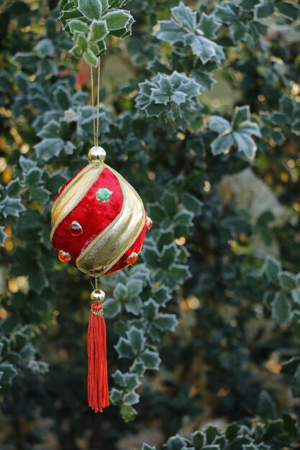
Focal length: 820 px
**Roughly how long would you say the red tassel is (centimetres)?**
around 8.3 cm

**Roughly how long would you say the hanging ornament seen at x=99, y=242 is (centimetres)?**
around 25.4 cm

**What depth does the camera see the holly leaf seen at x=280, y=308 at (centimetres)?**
I'd say 75.7 cm.

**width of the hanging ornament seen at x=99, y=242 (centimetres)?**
Something like 6.4 cm.

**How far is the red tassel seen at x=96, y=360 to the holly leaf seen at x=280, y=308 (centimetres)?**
21.1 cm

